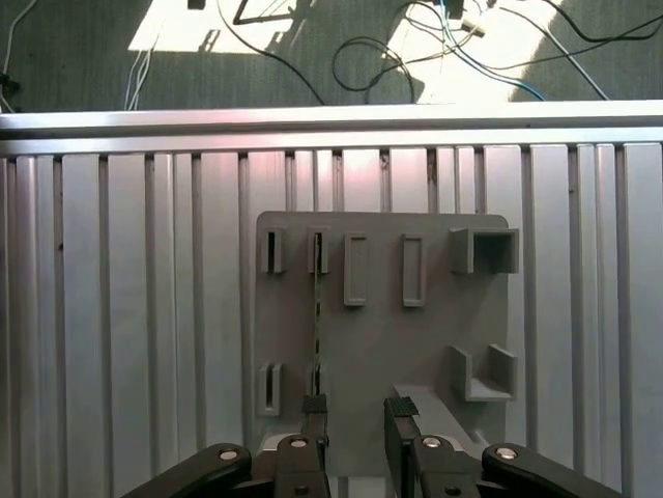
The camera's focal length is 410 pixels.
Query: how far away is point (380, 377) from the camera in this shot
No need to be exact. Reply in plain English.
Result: About 34 centimeters.
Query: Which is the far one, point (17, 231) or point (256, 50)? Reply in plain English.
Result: Point (256, 50).
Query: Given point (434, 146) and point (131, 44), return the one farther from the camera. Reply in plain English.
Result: Point (131, 44) is further away.
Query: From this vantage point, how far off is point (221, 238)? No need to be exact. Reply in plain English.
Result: That's 35 centimeters.
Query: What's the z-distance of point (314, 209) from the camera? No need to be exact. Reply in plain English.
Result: Around 34 centimeters.
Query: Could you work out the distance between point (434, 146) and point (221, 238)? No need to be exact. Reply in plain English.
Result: Estimated: 20 centimeters.
